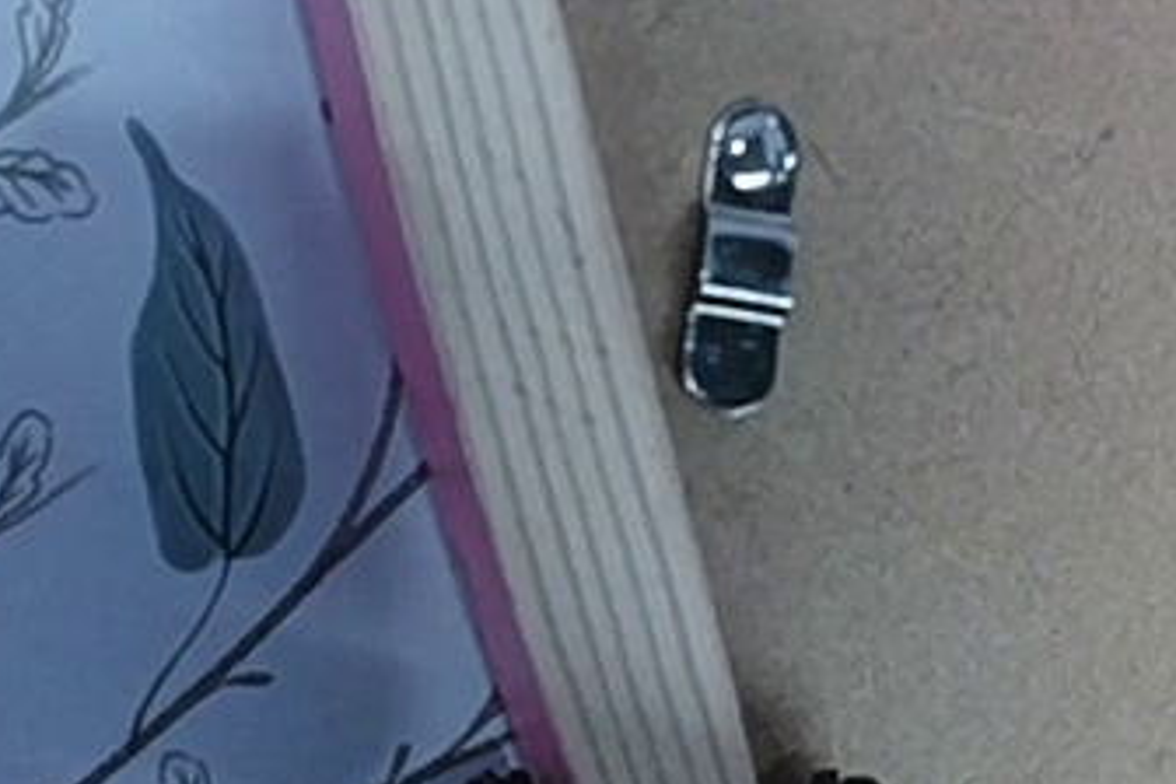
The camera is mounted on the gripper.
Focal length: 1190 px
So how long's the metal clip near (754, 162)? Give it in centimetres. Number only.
2.5
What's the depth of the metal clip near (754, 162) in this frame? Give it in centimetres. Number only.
9.3
